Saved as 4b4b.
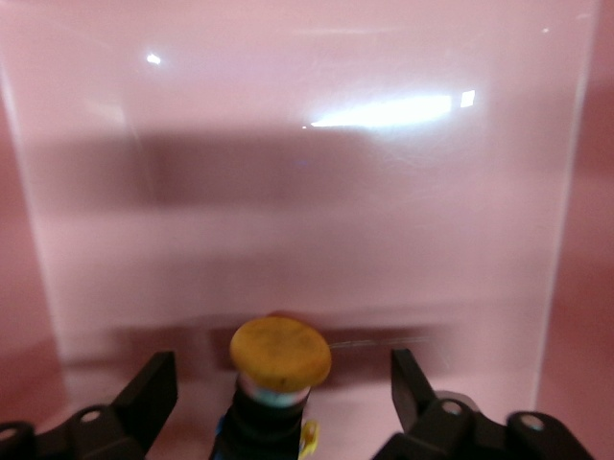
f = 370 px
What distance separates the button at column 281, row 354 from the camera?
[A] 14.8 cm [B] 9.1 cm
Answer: [A] 14.8 cm
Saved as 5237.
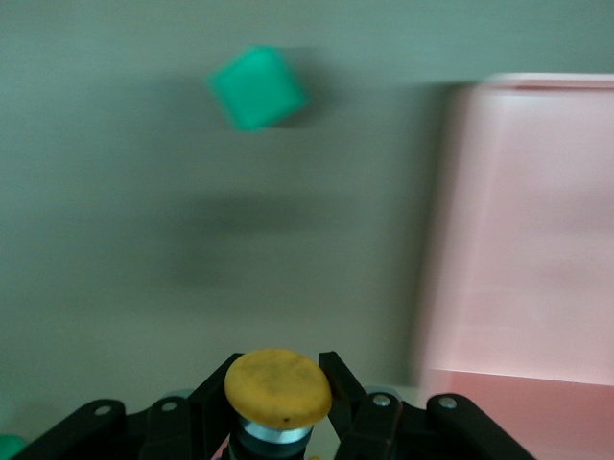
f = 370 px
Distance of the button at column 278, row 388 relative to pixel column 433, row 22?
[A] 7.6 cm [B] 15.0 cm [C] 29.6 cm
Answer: [C] 29.6 cm
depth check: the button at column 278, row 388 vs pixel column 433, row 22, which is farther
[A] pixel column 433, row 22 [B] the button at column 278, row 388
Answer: [A] pixel column 433, row 22
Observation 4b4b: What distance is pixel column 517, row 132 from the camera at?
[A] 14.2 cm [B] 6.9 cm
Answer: [A] 14.2 cm
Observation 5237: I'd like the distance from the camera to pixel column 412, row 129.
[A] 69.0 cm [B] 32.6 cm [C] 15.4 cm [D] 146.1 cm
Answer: [B] 32.6 cm
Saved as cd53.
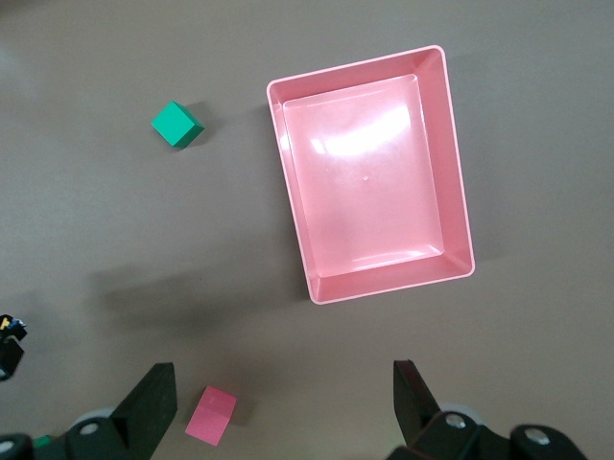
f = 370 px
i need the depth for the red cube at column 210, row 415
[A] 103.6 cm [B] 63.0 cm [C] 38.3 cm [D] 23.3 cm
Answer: [B] 63.0 cm
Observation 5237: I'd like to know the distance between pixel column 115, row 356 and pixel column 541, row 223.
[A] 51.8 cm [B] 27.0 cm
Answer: [A] 51.8 cm
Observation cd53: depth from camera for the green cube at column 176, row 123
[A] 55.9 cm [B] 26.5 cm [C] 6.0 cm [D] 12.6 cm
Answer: [A] 55.9 cm
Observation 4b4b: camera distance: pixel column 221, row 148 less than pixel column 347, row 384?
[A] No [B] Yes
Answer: [B] Yes
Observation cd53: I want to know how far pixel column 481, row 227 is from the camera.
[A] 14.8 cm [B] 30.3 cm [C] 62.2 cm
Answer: [C] 62.2 cm
